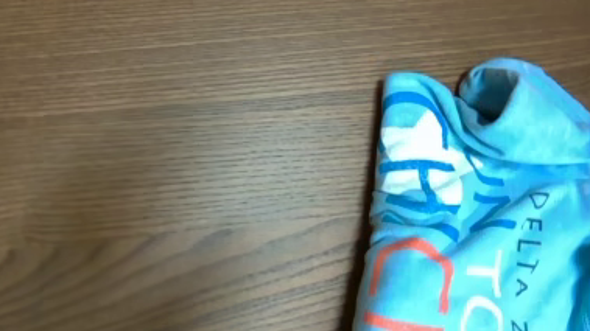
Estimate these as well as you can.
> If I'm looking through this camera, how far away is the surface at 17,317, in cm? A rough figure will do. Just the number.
32
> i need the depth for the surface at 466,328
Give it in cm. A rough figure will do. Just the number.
32
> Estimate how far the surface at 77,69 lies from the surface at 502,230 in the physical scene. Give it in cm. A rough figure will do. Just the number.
31
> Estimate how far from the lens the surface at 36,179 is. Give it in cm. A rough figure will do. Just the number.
33
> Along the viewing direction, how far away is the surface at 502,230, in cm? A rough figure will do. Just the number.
34
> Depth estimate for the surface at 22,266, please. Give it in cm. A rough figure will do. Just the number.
32
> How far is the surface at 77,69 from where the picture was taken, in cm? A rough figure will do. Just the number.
34
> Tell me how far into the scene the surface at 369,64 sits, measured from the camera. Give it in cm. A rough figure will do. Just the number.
39
